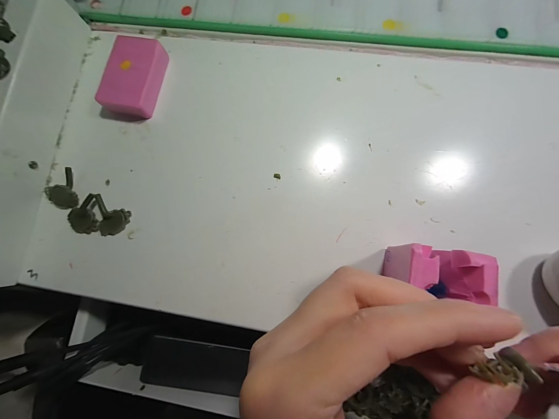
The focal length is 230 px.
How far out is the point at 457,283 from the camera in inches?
4.94

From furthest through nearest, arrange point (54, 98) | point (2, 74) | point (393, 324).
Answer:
point (54, 98) → point (2, 74) → point (393, 324)

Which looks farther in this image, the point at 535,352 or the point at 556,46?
the point at 556,46

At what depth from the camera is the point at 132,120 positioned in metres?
0.220

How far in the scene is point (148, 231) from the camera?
21.0 centimetres

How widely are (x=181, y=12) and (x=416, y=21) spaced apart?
8.62 inches

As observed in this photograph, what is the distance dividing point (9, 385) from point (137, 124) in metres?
0.248

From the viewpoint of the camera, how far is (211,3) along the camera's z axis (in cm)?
22.7

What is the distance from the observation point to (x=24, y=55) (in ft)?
0.627

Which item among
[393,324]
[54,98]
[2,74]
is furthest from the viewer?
[54,98]

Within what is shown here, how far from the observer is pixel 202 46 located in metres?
0.227

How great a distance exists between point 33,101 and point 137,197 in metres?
0.116

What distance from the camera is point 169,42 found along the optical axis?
232 millimetres

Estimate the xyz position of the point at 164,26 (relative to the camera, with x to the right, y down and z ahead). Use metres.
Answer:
(-0.115, -0.183, 0.234)

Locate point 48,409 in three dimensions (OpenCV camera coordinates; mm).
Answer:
(-241, 209, 245)

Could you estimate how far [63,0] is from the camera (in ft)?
0.697

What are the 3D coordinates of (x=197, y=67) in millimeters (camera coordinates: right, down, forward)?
(-77, -134, 222)

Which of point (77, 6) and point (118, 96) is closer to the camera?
point (118, 96)

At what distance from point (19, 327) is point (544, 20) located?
2.026 ft

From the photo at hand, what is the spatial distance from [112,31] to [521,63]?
391 mm

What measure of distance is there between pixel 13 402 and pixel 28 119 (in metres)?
0.362

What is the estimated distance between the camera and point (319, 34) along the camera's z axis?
0.217m

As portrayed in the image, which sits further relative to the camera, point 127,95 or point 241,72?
point 241,72
